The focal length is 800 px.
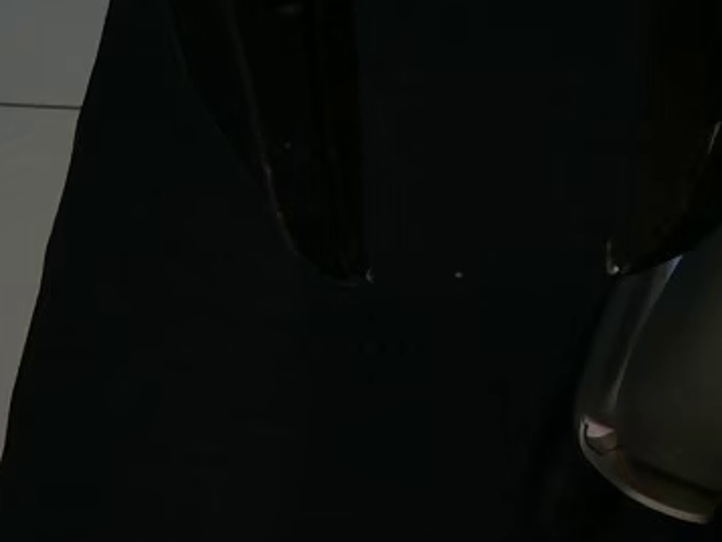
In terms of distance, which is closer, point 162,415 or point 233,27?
point 233,27

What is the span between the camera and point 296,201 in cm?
8.6

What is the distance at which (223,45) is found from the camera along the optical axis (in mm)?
74

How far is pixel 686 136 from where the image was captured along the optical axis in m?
0.082

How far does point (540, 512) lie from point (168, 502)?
24.7 cm

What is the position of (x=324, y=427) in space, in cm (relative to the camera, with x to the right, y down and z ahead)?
(-2.4, 10.6, 53.8)

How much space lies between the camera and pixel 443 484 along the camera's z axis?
1.685ft

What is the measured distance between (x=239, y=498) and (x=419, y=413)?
0.132 metres

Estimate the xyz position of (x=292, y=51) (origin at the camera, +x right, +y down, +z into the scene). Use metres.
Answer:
(-0.006, -0.019, 0.073)

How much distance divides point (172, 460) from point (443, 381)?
19.1 cm

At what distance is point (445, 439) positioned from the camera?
1.715ft

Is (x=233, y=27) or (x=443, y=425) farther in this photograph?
(x=443, y=425)

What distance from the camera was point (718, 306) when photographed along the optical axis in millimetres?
138

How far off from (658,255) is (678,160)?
1.3 cm

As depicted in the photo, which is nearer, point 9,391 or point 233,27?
point 233,27

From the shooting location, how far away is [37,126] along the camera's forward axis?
2.203ft

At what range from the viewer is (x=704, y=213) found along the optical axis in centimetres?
8.5

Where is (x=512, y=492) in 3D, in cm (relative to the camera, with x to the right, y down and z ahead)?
(9.9, 14.4, 50.6)

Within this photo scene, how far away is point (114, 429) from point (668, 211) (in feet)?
1.721

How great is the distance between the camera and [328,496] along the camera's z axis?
52.1cm
